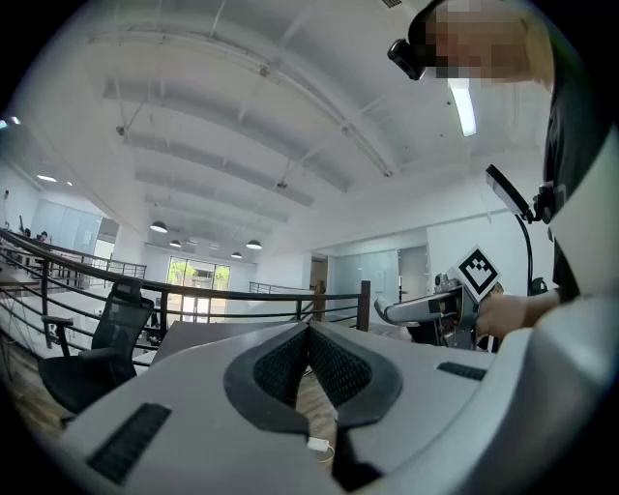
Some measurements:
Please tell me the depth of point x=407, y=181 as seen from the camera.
about 103.6 in

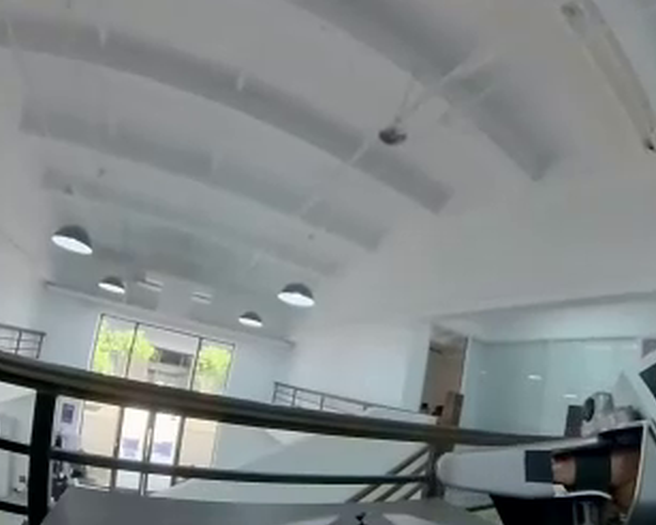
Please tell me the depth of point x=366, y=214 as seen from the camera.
about 206.9 in

